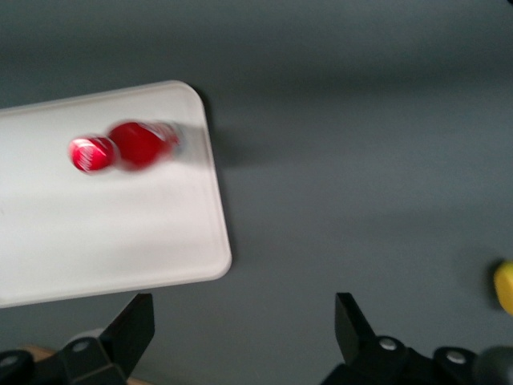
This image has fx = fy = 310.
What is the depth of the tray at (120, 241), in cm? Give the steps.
True size ≈ 27.7 cm
Edge pixels: (91, 95), (117, 292)
Size in pixels = √((117 - 91)² + (292 - 95)²) = 199 px
Depth = focal length × true size / size in pixels = 310 × 27.7 / 199 = 43.2 cm
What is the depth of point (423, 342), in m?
0.47
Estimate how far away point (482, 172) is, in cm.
41.5
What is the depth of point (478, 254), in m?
0.44
